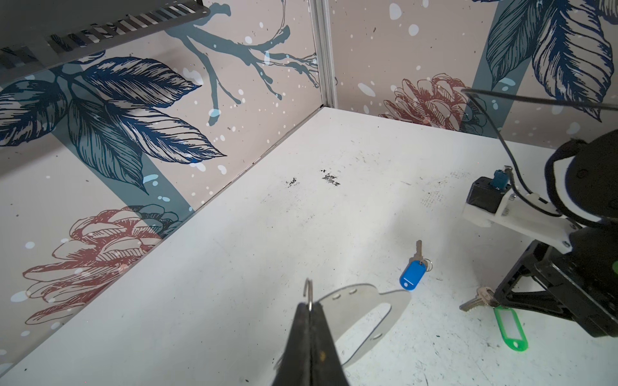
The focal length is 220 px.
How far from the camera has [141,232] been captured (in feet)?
1.54

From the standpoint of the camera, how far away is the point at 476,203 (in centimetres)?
25.0

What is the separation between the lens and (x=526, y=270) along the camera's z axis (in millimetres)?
227

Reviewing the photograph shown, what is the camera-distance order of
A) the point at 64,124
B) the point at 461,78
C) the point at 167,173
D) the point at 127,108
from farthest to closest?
1. the point at 461,78
2. the point at 167,173
3. the point at 127,108
4. the point at 64,124

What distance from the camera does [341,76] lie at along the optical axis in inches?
28.89

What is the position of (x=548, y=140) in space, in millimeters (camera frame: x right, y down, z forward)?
(551, -103, 495)

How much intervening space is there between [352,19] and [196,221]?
0.64 meters

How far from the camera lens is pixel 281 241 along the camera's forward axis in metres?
0.41

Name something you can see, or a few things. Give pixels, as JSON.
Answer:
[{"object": "key ring", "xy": [414, 274]}]

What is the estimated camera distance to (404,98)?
639 millimetres

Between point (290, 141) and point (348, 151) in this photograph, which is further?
point (290, 141)

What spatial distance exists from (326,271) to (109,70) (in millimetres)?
479

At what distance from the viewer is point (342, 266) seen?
35.9cm

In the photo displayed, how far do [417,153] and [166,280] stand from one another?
1.912 feet

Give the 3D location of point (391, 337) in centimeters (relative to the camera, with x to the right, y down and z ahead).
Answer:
(10.8, 18.1, 28.1)

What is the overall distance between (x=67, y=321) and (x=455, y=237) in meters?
0.72

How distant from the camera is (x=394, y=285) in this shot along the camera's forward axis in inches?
12.77

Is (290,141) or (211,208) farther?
(290,141)
